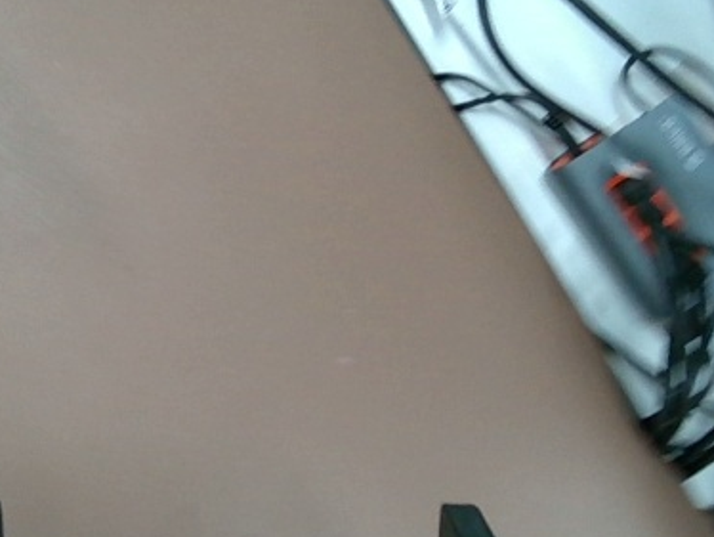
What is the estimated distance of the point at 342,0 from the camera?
1.136ft

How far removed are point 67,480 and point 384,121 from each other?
0.21 meters

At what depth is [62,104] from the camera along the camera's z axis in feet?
0.97

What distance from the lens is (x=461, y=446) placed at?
1.132 ft

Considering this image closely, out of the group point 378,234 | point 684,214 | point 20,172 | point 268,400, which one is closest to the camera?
point 20,172

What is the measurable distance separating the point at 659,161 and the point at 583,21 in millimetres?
87

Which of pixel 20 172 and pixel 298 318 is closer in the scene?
pixel 20 172

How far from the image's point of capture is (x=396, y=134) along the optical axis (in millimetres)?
349

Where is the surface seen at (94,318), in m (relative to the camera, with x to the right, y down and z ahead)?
(-0.108, 0.020, 0.293)

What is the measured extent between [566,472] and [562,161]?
0.484ft

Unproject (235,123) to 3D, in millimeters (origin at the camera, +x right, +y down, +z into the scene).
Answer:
(-54, -64, 322)

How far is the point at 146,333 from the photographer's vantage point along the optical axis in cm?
30.0

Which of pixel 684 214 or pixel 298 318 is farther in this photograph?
pixel 684 214

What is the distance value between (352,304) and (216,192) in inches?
3.08

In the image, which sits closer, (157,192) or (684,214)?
(157,192)

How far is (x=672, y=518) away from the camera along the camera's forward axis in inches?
15.04

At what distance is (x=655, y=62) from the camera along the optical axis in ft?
1.33

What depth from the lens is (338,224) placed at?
33.5 centimetres

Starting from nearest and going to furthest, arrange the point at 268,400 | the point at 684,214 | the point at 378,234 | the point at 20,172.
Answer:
1. the point at 20,172
2. the point at 268,400
3. the point at 378,234
4. the point at 684,214

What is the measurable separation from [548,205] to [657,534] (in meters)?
0.17

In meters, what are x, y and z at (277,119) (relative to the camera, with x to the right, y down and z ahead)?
(-0.036, -0.067, 0.330)

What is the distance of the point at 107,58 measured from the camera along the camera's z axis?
30.5 cm

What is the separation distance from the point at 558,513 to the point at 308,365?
0.14 m
